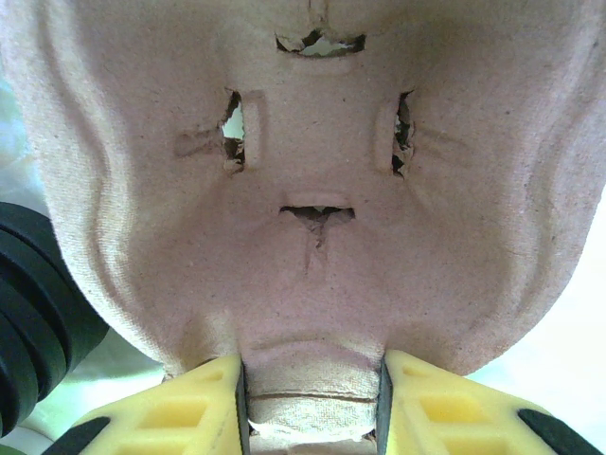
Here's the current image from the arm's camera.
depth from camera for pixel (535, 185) Pixel (535, 185) sits about 7.5 cm away.
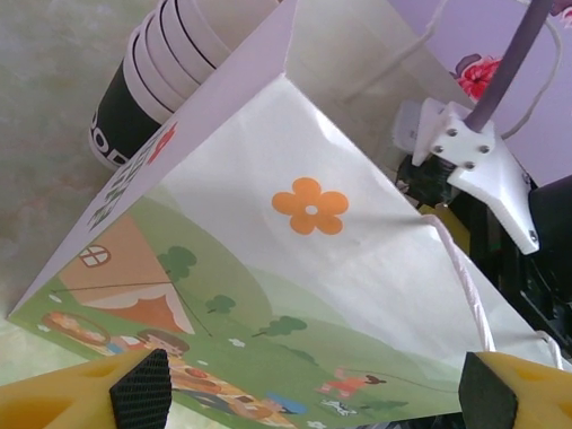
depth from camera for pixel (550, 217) Pixel (550, 217) sits about 19.3 cm away.
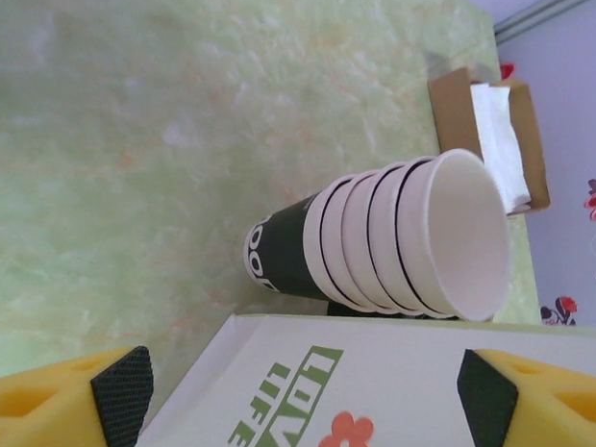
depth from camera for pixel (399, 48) Pixel (399, 48) sits about 49.7 cm away.
